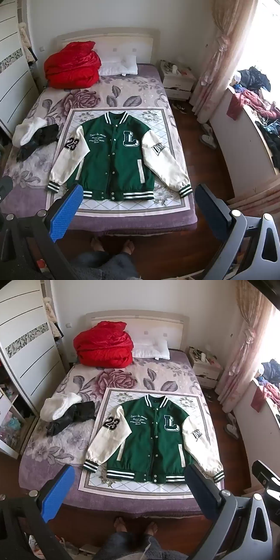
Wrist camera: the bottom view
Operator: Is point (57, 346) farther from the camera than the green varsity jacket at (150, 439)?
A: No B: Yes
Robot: B
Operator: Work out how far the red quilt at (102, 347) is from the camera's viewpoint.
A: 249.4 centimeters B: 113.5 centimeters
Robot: B
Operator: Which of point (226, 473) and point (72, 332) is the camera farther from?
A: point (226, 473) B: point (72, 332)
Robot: B
